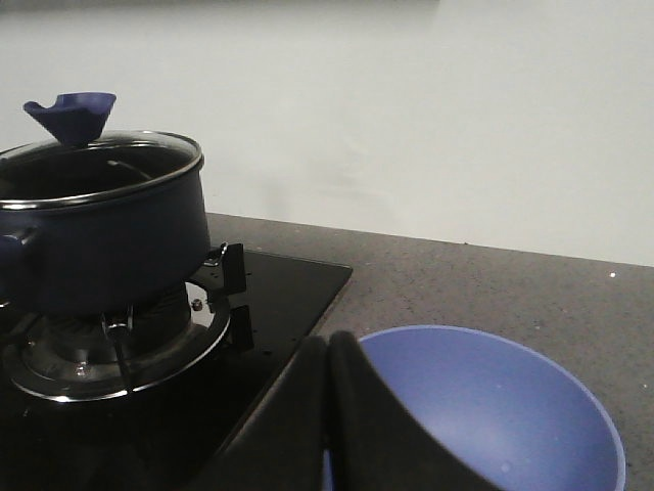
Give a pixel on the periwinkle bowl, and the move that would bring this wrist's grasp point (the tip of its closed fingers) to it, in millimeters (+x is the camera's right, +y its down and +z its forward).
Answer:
(491, 414), offset (95, 76, 185)

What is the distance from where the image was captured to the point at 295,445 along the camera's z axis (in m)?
0.07

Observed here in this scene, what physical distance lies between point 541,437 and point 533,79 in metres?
0.35

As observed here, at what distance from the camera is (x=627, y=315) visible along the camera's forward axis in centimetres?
44.4

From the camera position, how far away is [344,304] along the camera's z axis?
47.6cm

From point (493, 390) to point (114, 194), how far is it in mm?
262

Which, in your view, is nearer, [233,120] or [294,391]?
[294,391]

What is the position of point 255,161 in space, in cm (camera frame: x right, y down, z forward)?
(-9.7, -9.5, 64.4)

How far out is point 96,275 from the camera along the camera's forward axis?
1.096 ft

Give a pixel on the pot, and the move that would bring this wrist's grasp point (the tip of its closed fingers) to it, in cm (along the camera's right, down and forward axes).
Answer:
[97,240], offset (-15.1, -2.8, 20.8)

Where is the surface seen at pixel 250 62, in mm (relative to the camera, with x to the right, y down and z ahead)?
(-94, -202, 591)

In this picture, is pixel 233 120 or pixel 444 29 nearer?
pixel 444 29

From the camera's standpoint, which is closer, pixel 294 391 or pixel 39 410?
pixel 294 391

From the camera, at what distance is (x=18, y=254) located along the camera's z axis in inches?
11.91

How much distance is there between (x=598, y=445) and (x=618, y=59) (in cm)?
37.5

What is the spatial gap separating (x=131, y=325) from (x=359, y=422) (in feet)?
1.06

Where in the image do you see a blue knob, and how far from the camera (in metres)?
(71, 115), 0.357 metres

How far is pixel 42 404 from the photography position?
1.172 feet

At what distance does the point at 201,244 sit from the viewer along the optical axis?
39.7 centimetres

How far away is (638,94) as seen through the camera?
472mm
